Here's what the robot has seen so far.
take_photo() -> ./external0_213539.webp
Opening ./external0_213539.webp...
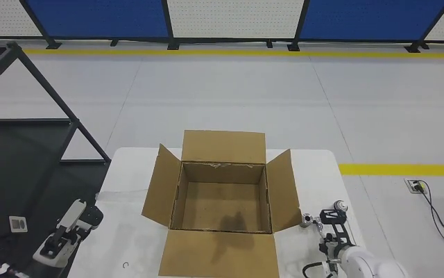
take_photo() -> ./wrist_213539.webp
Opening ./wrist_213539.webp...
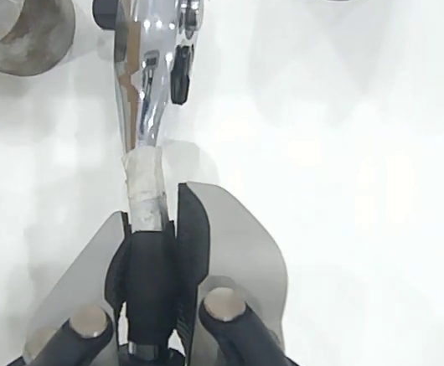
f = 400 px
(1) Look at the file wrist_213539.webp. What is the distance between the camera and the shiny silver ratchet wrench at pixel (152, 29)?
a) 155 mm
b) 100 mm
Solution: b) 100 mm
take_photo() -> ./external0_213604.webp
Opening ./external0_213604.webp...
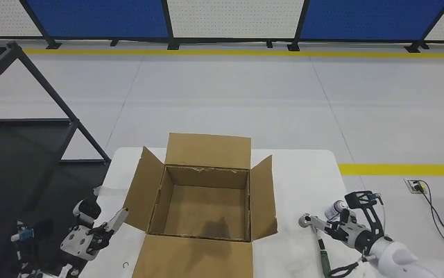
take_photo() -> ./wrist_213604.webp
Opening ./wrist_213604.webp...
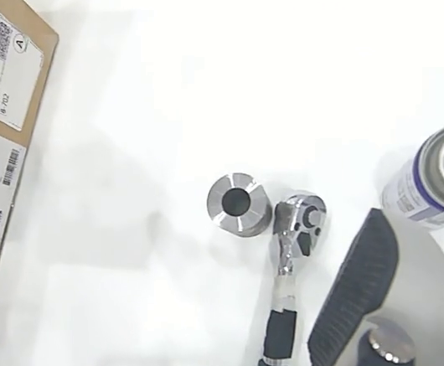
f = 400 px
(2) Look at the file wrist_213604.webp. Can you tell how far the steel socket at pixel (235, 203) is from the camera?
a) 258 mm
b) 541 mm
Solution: a) 258 mm
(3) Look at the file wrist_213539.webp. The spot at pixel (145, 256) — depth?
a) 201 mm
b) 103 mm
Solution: b) 103 mm
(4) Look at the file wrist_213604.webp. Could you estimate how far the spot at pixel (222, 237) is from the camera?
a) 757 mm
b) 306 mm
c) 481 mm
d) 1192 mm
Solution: b) 306 mm
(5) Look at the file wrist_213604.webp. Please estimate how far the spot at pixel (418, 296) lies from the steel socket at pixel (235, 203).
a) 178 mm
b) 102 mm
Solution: a) 178 mm
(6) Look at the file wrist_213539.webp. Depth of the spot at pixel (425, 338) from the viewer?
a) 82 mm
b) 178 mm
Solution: b) 178 mm
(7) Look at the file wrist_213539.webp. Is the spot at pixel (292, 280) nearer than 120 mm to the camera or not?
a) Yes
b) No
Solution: b) No
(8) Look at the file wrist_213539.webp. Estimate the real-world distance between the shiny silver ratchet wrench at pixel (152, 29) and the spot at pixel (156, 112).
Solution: 21 mm
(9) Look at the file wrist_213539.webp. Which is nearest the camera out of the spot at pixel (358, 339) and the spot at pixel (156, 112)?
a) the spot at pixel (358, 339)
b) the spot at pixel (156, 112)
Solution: b) the spot at pixel (156, 112)
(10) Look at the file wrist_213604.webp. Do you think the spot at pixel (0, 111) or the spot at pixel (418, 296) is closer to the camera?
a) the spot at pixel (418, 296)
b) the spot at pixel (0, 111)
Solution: a) the spot at pixel (418, 296)
